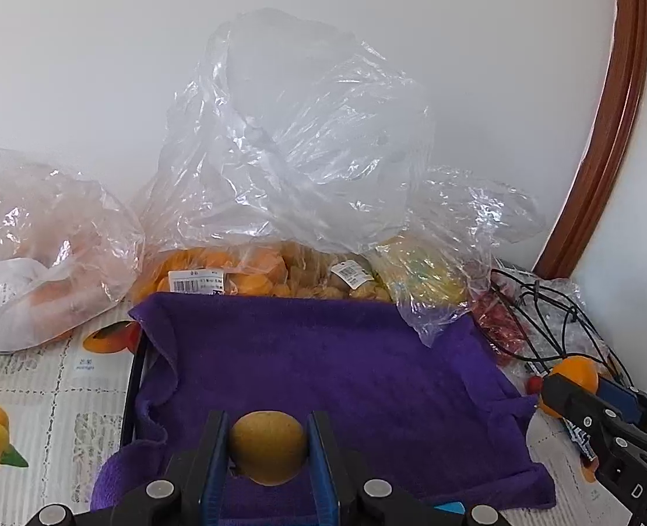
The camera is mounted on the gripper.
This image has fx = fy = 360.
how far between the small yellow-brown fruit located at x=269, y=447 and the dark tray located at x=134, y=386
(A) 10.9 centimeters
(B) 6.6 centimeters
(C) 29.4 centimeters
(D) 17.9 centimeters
D
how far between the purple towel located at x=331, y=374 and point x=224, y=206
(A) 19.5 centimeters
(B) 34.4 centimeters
A
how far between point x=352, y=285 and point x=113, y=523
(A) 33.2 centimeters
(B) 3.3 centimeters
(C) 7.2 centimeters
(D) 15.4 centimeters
A
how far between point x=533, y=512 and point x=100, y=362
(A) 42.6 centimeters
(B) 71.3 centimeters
A
